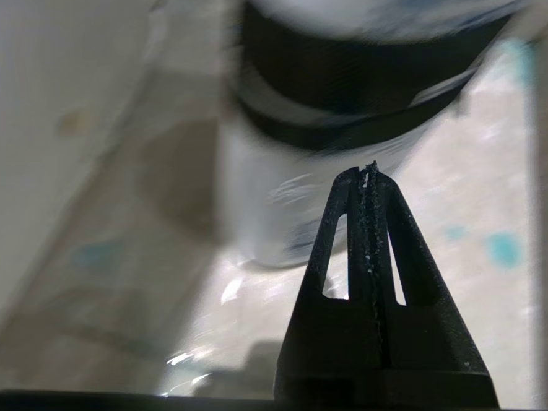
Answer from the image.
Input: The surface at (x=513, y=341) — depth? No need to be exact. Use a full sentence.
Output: The photo places the surface at (x=513, y=341) at a depth of 25cm.
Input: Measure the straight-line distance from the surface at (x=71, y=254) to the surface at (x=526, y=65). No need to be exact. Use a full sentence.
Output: As the crow flies, the surface at (x=71, y=254) to the surface at (x=526, y=65) is 42cm.
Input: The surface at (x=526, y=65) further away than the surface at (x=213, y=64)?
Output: Yes.
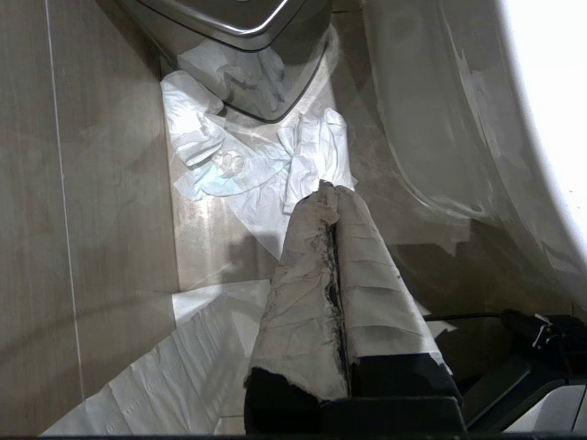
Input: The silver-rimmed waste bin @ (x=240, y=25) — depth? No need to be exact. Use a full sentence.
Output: The photo places the silver-rimmed waste bin @ (x=240, y=25) at a depth of 32cm.
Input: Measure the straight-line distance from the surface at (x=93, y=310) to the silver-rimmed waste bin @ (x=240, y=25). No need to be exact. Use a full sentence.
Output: As the crow flies, the surface at (x=93, y=310) to the silver-rimmed waste bin @ (x=240, y=25) is 29cm.
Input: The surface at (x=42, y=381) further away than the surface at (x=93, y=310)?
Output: No.
